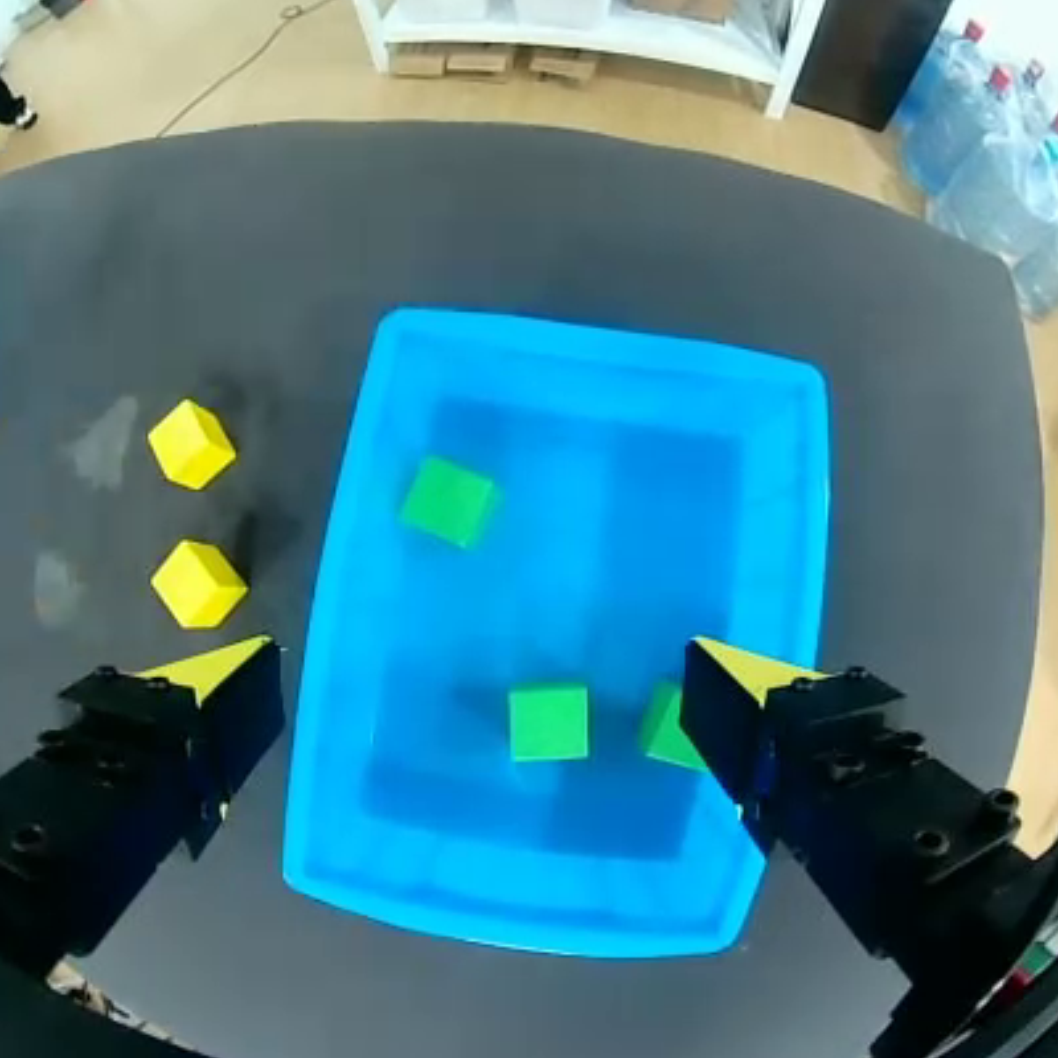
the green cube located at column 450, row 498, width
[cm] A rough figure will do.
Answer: 3
